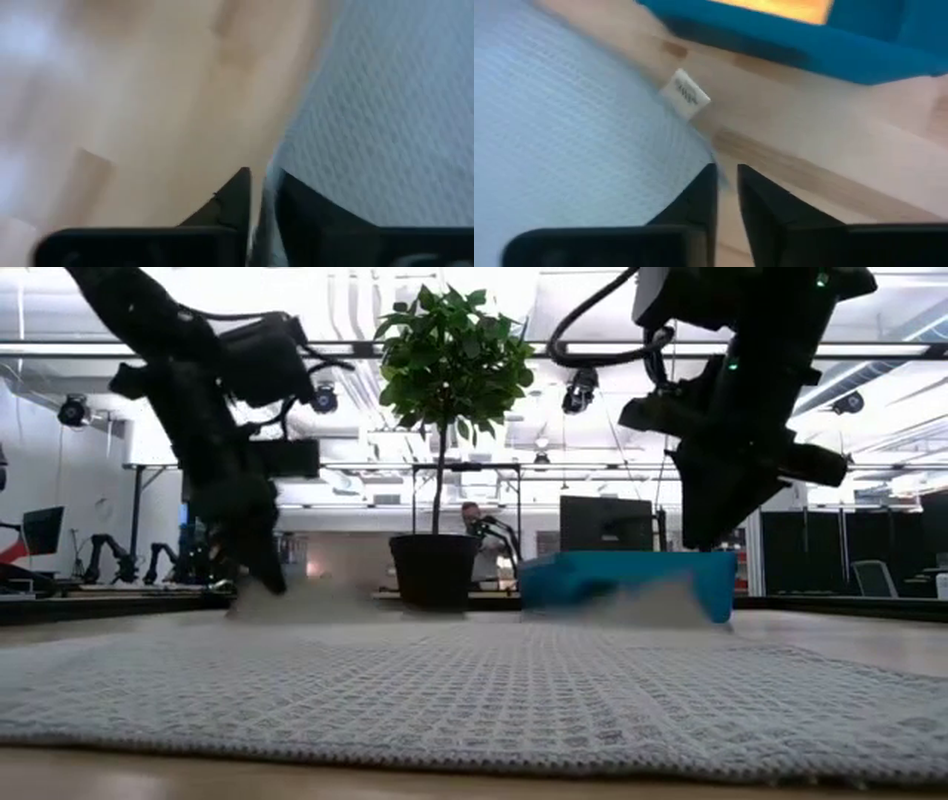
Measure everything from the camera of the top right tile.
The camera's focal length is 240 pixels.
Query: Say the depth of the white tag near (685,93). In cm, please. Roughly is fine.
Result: Depth: 18 centimeters.
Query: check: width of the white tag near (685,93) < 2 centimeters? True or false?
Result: false
